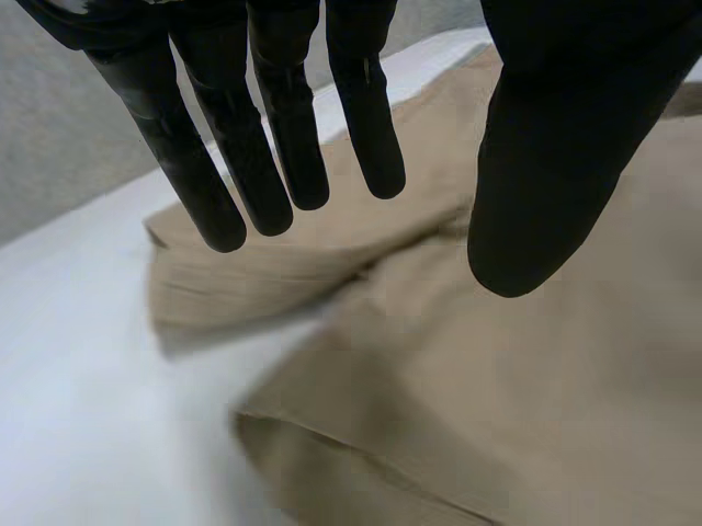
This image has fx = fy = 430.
Input: Less than 60 cm from the camera: is that where the spot at <29, 354> is? Return a boolean.
Output: True
Input: Could you estimate how far the spot at <26, 354> is from the camera (cm)? No need to be exact.
Output: Looks like 36 cm.
Input: How far away from the viewer does the spot at <138, 444> sit (cm)? No need to be exact.
Output: 26 cm, roughly.
Input: delta depth the spot at <80, 198> vs the spot at <171, 457> (cm)? No need to be exact.
Output: That's about 35 cm.
